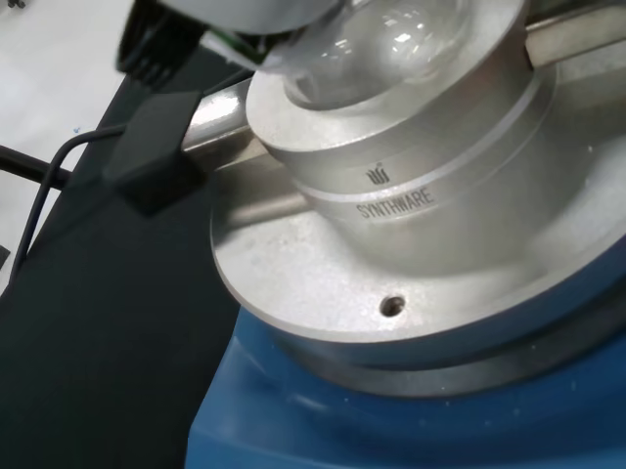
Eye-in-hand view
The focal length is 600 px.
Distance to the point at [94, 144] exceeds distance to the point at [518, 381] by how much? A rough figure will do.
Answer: 16 in
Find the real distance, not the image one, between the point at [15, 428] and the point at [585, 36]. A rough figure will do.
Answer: 13 in
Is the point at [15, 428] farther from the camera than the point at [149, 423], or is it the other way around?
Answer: the point at [15, 428]
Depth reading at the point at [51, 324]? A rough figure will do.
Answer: 15 in
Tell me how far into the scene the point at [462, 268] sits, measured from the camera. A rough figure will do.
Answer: 5 in
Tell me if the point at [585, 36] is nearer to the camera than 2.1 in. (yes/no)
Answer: no
